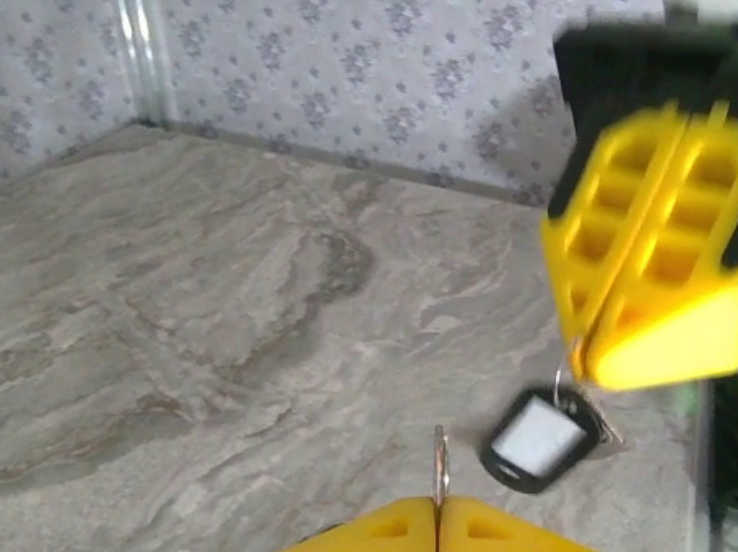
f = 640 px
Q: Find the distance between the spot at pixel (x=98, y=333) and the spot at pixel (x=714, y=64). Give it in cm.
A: 48.1
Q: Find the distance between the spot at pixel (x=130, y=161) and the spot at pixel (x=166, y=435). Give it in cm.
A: 44.4
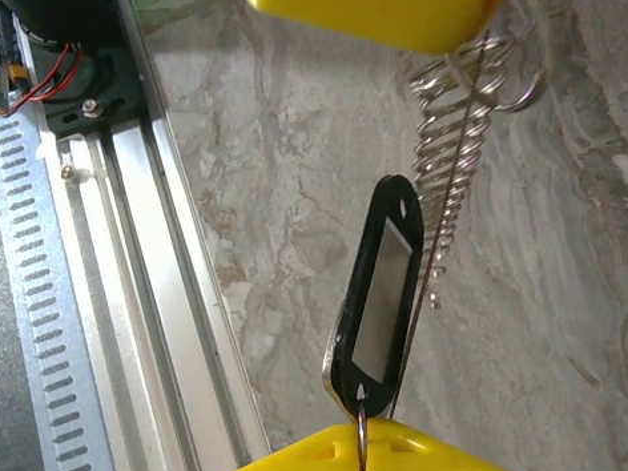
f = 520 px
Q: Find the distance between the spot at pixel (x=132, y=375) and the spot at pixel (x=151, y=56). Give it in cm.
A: 23.8
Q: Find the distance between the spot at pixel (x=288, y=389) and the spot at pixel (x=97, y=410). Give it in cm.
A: 11.8
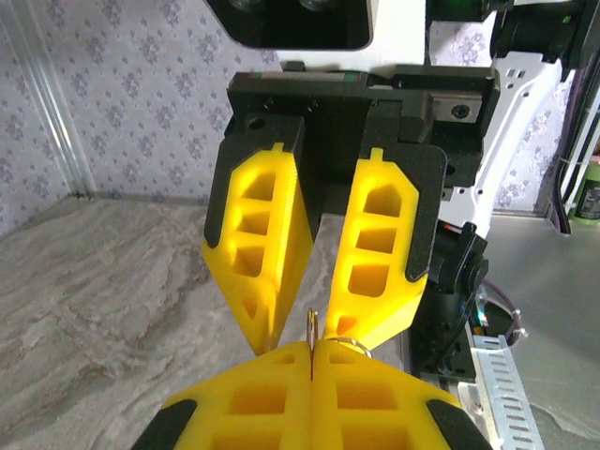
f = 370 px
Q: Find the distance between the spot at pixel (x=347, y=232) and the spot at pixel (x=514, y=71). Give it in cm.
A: 36.7
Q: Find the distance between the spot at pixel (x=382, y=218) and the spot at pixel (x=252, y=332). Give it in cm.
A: 5.0
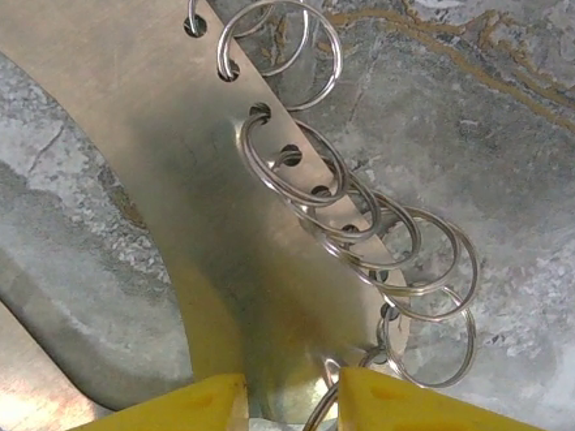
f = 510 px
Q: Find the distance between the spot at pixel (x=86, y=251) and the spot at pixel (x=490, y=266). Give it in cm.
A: 8.7
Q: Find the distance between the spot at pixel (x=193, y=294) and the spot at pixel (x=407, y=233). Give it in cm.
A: 4.7
